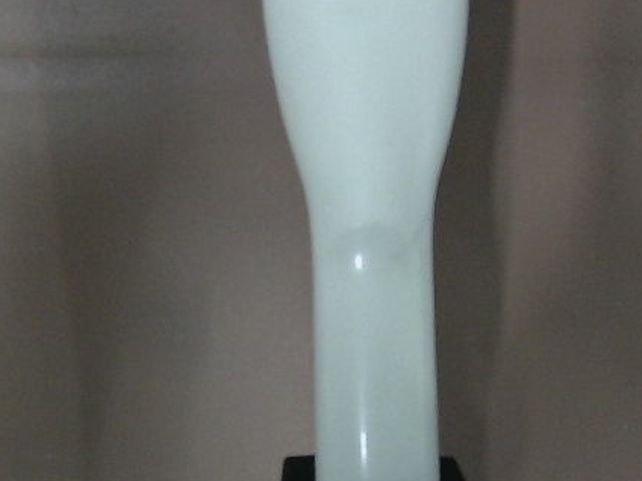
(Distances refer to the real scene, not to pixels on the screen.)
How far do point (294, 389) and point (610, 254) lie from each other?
10.0 cm

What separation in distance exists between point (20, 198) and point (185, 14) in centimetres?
6.9

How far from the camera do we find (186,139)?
0.633 feet

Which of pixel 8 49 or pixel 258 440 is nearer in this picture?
pixel 8 49

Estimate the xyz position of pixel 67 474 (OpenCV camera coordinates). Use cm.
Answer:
(-7.7, 7.2, 21.4)

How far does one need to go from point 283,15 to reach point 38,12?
8.6cm

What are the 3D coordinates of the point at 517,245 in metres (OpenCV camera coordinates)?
(0.056, 0.002, 0.199)

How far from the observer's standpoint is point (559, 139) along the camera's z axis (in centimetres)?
19.3

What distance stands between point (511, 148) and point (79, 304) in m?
0.130

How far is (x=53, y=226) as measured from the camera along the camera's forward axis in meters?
0.198

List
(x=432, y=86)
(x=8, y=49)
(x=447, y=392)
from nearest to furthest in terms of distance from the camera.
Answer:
1. (x=432, y=86)
2. (x=8, y=49)
3. (x=447, y=392)

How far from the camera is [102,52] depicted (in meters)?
0.188

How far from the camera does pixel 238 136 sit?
0.193m

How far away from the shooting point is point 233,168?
19.5cm

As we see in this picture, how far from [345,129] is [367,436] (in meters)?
0.057

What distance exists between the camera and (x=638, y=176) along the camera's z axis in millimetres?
195

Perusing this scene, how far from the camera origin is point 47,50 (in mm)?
188

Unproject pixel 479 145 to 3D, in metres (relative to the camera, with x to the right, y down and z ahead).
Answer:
(0.044, -0.026, 0.193)

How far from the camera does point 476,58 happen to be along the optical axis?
188mm

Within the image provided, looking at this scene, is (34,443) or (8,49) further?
(34,443)

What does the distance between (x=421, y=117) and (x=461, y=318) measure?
8.8 centimetres

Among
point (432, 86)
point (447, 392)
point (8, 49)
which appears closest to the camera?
point (432, 86)

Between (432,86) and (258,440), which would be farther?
(258,440)
